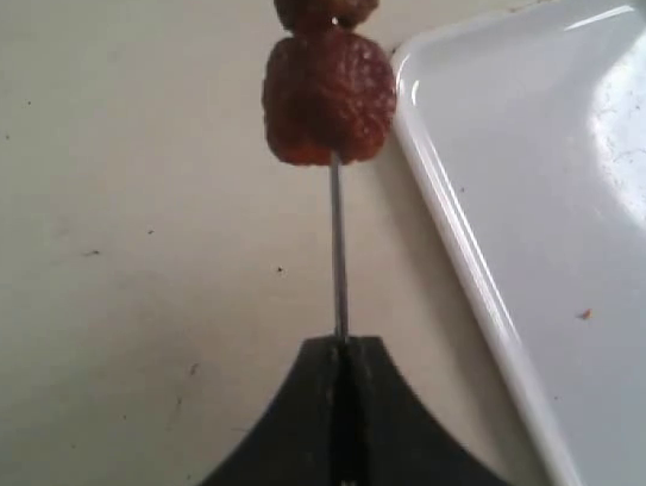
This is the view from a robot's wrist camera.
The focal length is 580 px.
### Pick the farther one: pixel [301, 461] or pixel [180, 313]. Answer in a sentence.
Of pixel [301, 461] and pixel [180, 313], the one farther from the camera is pixel [180, 313].

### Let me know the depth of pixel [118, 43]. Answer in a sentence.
From the viewpoint of this photo, pixel [118, 43] is 0.246 metres away.

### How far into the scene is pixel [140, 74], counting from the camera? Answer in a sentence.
Pixel [140, 74] sits 0.246 metres from the camera.

